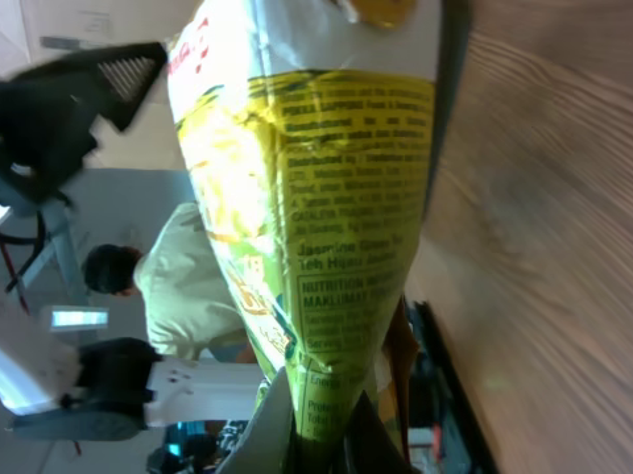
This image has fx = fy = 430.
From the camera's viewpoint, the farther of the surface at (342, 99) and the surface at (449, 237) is the surface at (449, 237).
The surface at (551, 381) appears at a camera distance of 35.3 cm.
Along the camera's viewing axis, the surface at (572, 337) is 33.1 cm out.
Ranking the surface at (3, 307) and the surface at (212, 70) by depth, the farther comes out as the surface at (3, 307).
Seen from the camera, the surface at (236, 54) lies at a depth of 7.3 cm.
